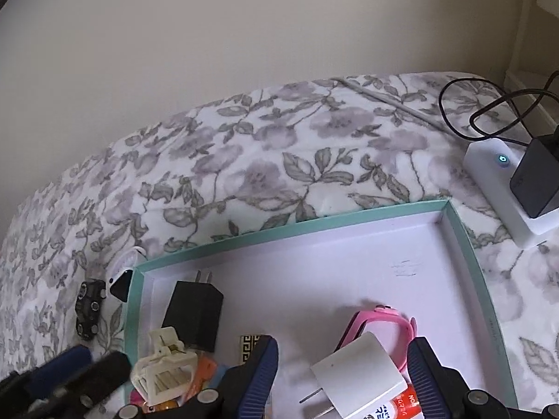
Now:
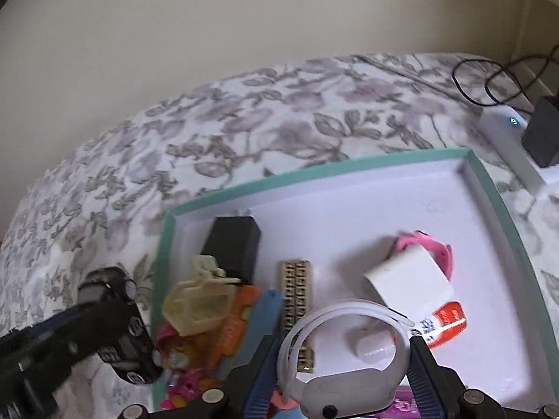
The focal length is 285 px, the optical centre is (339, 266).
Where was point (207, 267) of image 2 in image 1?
[166, 341]
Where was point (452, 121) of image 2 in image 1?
[433, 159]
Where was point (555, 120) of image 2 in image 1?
[550, 167]
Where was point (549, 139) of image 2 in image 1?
[541, 189]
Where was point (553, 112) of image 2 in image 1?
[548, 157]
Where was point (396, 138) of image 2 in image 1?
[369, 182]
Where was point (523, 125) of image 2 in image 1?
[514, 163]
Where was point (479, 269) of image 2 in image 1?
[447, 341]
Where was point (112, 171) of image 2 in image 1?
[92, 206]
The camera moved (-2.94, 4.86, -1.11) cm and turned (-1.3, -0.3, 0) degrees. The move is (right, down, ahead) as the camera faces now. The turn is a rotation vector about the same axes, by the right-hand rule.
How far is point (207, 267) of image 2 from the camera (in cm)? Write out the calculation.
Match in image 1: (166, 341)
Lens distortion: too large to triangulate
Depth ≈ 18.4 cm
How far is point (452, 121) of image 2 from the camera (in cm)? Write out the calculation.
Match in image 1: (433, 159)
Lens distortion: too large to triangulate
Depth ≈ 28.0 cm
